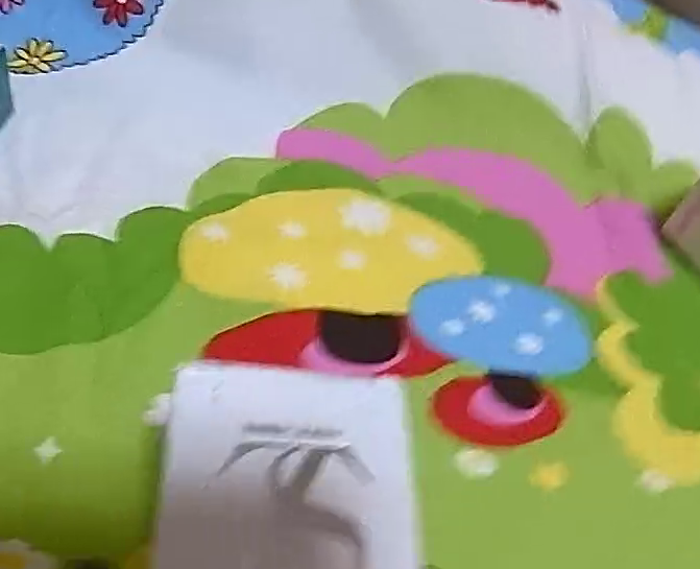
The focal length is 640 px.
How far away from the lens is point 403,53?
0.25 m

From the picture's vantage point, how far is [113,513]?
0.400 feet

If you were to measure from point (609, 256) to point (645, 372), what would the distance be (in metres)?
0.05

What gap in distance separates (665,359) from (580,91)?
12.5 cm

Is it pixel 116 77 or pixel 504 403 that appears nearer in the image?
pixel 504 403

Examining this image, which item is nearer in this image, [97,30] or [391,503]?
[391,503]

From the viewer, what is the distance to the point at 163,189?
199 mm

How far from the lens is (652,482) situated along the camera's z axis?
0.15 metres

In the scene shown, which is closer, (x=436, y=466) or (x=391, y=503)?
(x=391, y=503)

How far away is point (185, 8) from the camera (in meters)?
0.25

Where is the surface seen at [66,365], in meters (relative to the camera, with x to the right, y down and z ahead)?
(-0.069, 0.019, 0.146)

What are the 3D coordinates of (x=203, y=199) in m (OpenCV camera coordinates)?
(-0.045, -0.027, 0.198)

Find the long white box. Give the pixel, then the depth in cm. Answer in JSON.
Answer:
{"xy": [289, 500], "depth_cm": 9.4}

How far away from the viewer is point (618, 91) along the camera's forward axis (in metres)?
0.26

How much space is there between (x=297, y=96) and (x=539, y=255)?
0.11 meters

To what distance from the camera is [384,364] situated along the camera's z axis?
16.3cm

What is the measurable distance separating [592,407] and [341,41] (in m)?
0.17

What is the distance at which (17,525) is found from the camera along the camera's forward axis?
0.377 ft
